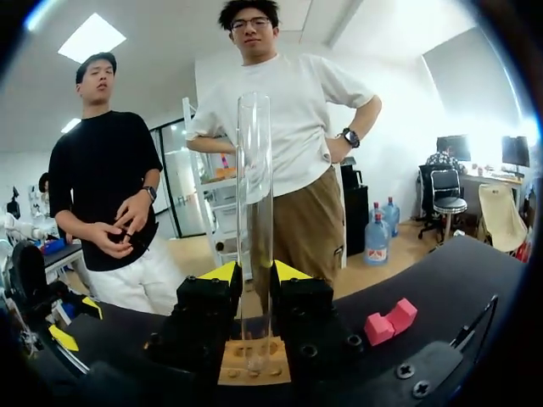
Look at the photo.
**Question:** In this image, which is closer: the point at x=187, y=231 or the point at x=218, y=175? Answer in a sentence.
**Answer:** In the comparison between the point at x=187, y=231 and the point at x=218, y=175, the closer to the camera is the point at x=218, y=175.

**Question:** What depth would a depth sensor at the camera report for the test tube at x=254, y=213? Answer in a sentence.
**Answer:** The test tube at x=254, y=213 appears at a camera distance of 4 in.

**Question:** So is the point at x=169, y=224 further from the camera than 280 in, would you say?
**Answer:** No

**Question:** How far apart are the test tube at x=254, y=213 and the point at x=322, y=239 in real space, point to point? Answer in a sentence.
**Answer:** A straight line from the test tube at x=254, y=213 to the point at x=322, y=239 would be 20 in long.

